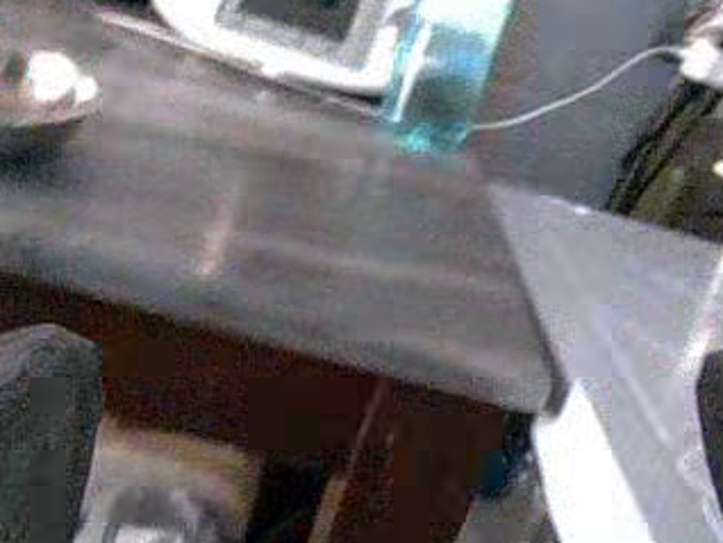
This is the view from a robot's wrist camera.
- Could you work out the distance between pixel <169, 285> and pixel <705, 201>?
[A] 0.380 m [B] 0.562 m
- [B] 0.562 m
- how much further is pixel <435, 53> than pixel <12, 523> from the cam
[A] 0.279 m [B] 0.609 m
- [B] 0.609 m
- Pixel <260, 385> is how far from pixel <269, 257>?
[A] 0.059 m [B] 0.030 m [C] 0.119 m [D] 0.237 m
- [A] 0.059 m
